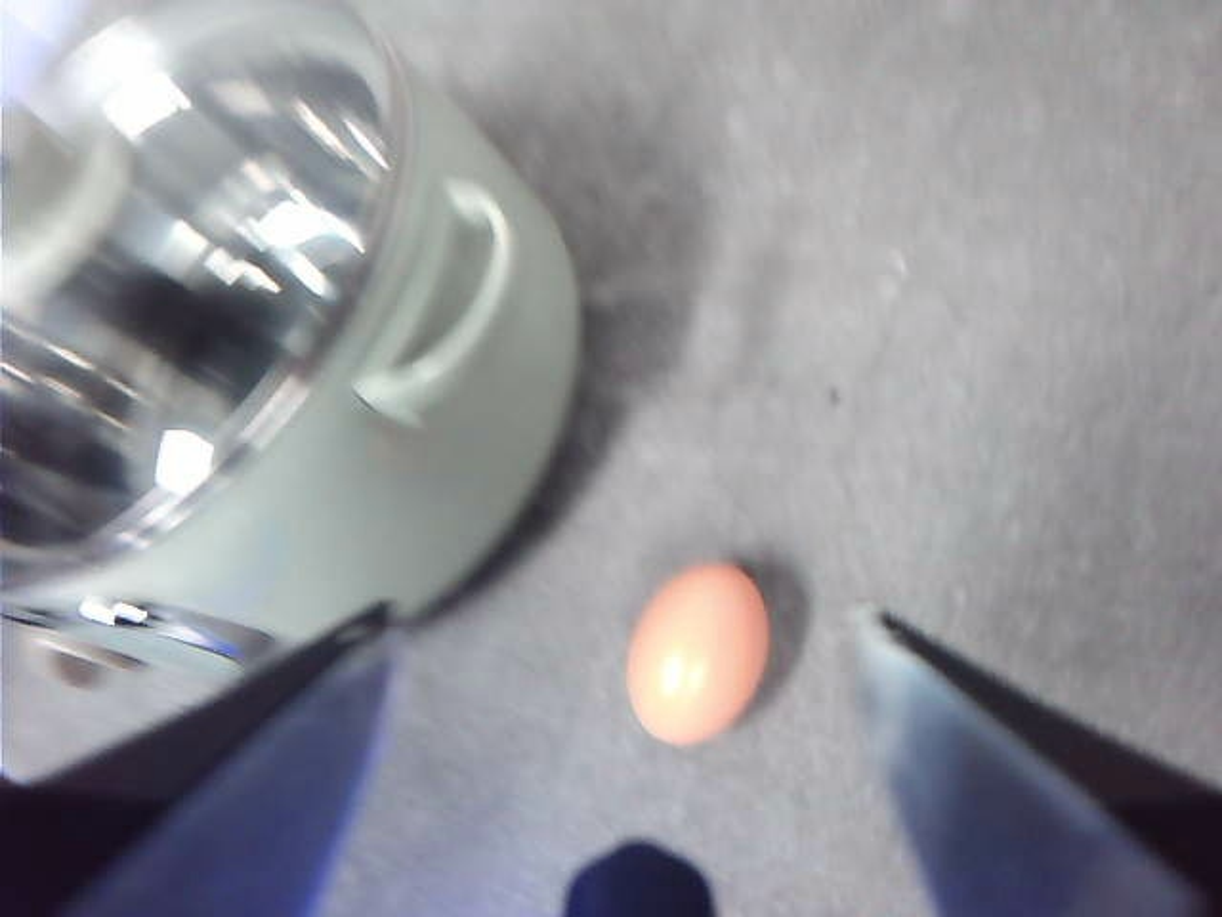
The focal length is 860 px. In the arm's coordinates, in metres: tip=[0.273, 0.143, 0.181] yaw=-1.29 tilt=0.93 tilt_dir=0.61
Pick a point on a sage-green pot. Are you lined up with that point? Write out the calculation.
Sage-green pot: pixel (447, 390)
Where the gripper would land, going straight down: (828, 775)
Error right in the picture ≈ -0.086 m
Error up in the picture ≈ 0.101 m
Picture right, in the arm's axes = (cos(yaw), sin(yaw)) = (cos(-1.29), sin(-1.29)) = (0.277, -0.961)
Picture up, in the arm's axes = (-sin(yaw), cos(yaw)) = (0.961, 0.277)
Move = error right · picture right + error up · picture up = -0.086 · (0.277, -0.961) + 0.101 · (0.961, 0.277) = (0.073, 0.111) m
New position = tip + move = (0.273, 0.143) + (0.073, 0.111) = (0.346, 0.254) m
Distance to move = √(0.073² + 0.111²) = 0.133 m
Lined up (within 0.02 m)? 0.133 ≥ 0.02, so no
